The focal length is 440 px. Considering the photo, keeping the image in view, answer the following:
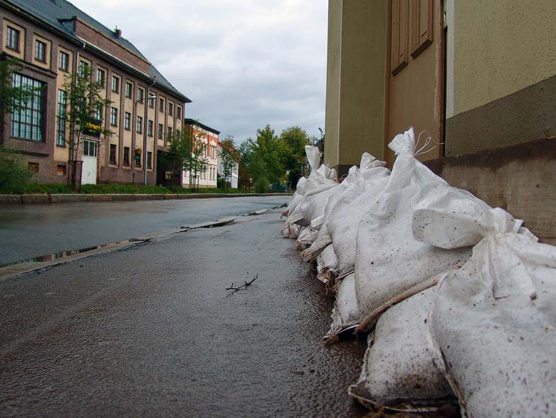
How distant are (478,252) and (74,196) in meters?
14.6

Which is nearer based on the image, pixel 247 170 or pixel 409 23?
pixel 409 23

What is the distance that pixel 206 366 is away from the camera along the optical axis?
134 cm

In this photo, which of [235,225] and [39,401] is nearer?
[39,401]

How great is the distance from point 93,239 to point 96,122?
19649 millimetres

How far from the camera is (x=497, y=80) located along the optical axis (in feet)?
7.63

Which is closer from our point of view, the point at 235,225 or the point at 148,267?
the point at 148,267

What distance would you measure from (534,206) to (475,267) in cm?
79

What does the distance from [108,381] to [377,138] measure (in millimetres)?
5555

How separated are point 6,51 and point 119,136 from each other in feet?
36.9

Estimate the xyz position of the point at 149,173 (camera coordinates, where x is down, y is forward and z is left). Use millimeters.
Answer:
(-2970, 37103, 10801)

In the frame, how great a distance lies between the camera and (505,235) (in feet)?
3.68

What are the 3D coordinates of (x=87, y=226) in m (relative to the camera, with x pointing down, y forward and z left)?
(0.24, 6.23, 2.66)

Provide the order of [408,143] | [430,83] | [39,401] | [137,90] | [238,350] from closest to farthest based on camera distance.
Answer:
1. [39,401]
2. [238,350]
3. [408,143]
4. [430,83]
5. [137,90]

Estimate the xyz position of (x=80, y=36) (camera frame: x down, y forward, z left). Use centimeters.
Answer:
(-1126, 2868, 1284)

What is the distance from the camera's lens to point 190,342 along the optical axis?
61.3 inches

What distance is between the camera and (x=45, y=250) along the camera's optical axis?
13.3ft

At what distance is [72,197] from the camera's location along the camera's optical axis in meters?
13.9

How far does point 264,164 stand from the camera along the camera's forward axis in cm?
5138

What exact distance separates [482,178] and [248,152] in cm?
5686

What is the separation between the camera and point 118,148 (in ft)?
109

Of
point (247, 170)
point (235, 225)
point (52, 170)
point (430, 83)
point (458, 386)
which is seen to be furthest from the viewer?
point (247, 170)

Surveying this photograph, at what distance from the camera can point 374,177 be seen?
2.73 m
